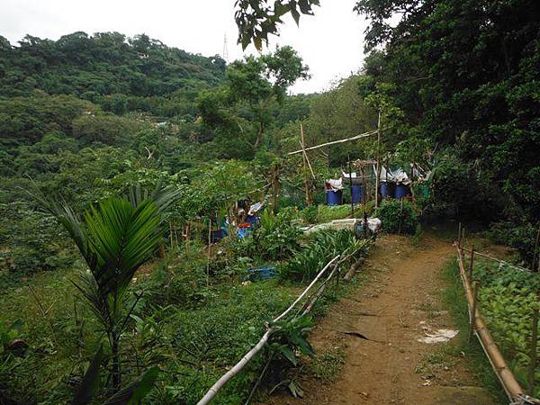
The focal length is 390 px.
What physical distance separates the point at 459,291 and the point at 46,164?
22.2 metres

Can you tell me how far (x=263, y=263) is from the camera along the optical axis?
739 cm

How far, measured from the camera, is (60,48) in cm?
4681

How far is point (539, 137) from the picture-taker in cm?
564

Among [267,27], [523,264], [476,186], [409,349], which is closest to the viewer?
[267,27]

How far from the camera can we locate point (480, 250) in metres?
8.82

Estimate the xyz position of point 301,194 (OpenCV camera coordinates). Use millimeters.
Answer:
(1353, -324, 16594)

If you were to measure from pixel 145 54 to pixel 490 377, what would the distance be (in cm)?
5987

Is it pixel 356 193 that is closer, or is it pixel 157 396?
pixel 157 396

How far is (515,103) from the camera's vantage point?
6.05 metres

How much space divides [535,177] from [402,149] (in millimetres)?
5795

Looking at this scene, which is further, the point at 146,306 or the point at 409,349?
the point at 146,306

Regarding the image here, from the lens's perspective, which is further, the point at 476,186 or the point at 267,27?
the point at 476,186

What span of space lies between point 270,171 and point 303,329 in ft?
22.4

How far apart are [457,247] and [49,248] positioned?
8.74 m

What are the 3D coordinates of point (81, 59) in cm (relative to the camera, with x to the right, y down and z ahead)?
(-2278, -1723, 4734)

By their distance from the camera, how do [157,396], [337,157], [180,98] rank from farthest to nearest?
[180,98], [337,157], [157,396]

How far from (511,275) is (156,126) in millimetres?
33731

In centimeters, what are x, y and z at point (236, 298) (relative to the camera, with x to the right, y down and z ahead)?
(-45, 128, 523)

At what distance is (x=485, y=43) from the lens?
23.7 ft

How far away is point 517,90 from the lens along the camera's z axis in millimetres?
6086

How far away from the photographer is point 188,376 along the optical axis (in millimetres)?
2818

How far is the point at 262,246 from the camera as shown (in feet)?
25.6
